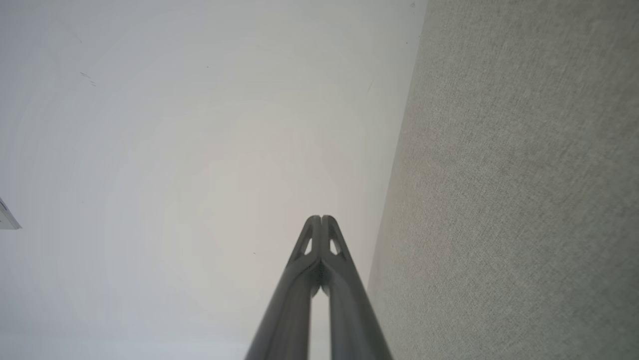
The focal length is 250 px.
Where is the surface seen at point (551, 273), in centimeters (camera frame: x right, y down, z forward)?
(12.3, 5.0, 12.6)

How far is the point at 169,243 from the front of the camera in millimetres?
636

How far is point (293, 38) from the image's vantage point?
47.2 cm

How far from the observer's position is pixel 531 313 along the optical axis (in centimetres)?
13.7

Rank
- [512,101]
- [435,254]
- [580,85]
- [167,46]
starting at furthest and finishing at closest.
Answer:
1. [167,46]
2. [435,254]
3. [512,101]
4. [580,85]

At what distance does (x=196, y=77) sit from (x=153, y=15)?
0.394 feet

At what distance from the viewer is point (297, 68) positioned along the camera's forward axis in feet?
1.619

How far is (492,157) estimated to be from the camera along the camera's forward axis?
0.168m

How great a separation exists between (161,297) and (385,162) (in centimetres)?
73.8

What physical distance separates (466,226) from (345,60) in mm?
413

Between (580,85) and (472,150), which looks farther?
(472,150)

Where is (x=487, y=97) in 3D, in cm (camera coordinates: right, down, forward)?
(12.1, -5.9, 17.4)

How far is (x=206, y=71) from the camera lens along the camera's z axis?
0.479 meters

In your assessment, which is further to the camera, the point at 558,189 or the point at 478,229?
the point at 478,229

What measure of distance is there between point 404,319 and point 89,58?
69.2 centimetres

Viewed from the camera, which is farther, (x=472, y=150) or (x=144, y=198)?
(x=144, y=198)

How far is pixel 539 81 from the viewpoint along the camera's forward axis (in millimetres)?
132

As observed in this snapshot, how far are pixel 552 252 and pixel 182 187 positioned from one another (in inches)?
24.74

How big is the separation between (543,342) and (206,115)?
0.569 metres

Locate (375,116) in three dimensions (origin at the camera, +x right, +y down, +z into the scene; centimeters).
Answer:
(12.6, -13.8, 54.3)

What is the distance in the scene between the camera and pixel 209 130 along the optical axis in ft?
1.724

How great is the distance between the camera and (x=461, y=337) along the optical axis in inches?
7.90

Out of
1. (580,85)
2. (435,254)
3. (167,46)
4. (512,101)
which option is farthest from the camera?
(167,46)
